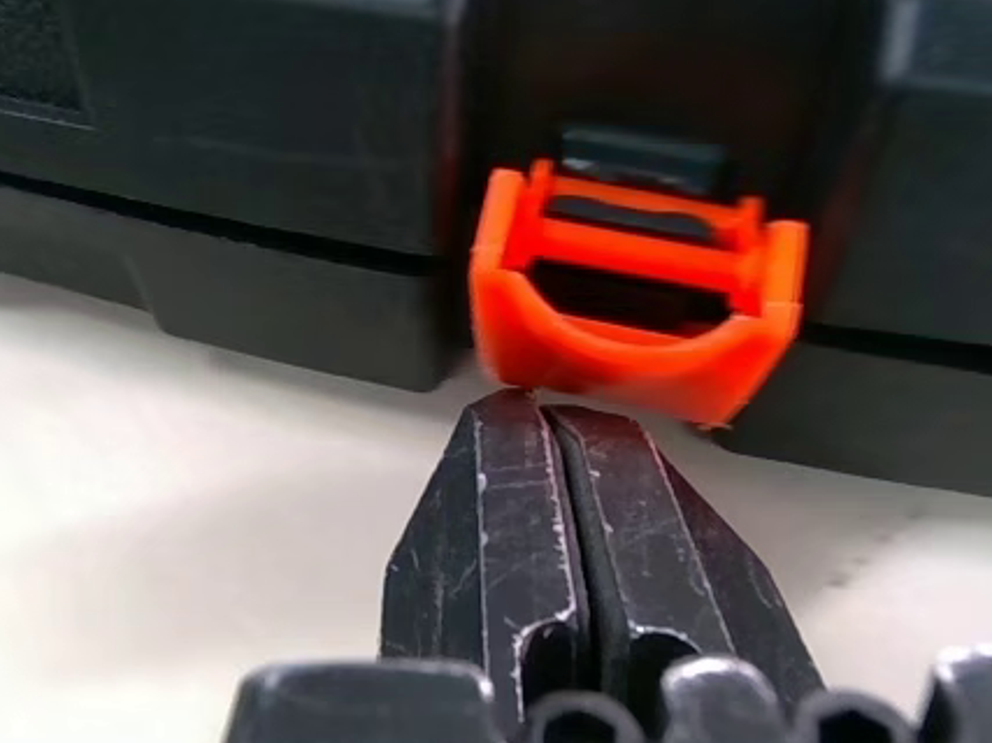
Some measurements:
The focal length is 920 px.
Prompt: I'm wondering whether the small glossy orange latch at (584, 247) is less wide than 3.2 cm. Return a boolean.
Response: true

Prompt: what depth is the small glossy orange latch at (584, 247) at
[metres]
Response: around 0.082 m

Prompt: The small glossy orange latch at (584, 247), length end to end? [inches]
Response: around 1.1 in

